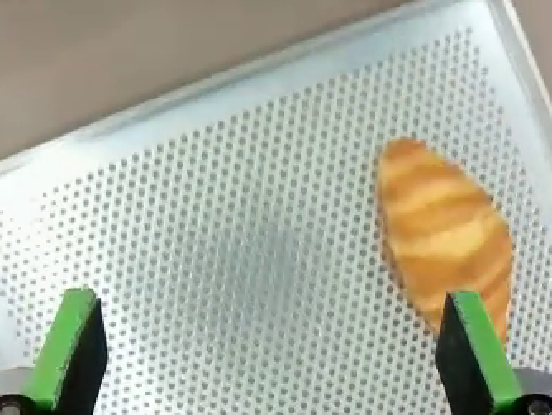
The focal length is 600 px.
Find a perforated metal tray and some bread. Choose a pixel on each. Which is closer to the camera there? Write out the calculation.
Perforated metal tray: at (273, 389), depth ~ 35.2 cm
Bread: at (450, 242), depth ~ 31.2 cm
Compare the depths: 31.2 < 35.2
Closer: bread
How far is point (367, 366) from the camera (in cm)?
35.4
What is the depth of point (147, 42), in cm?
37.2
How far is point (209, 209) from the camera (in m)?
0.362
